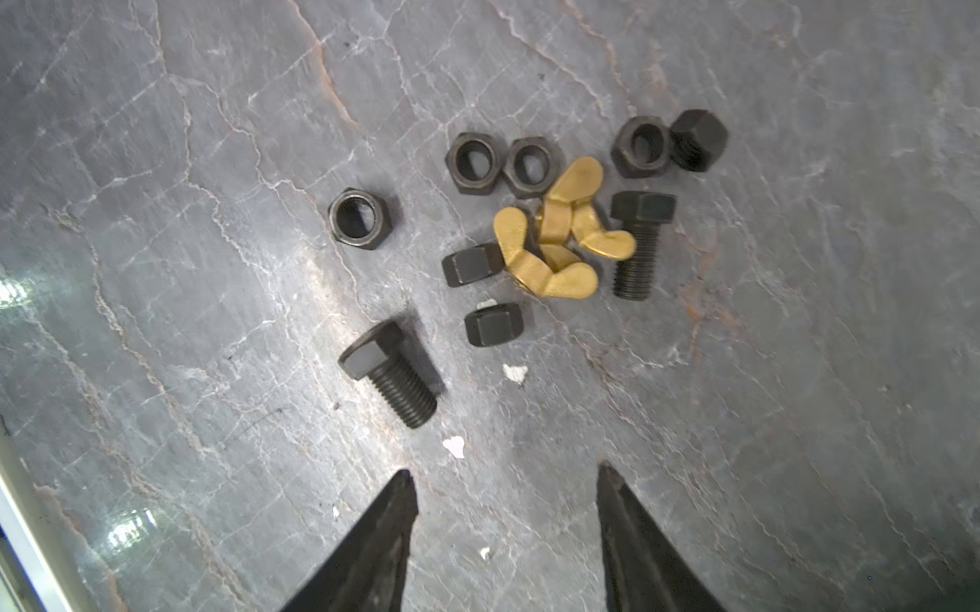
- For the shortest reach from an image edge to the black bolt @ (644, 209), should the arm enter from the right or left edge?
- Right.
- Ignoring the half of the frame that the black bolt @ (644, 209) is missing from, which half remains to look at, left or right?
- Right.
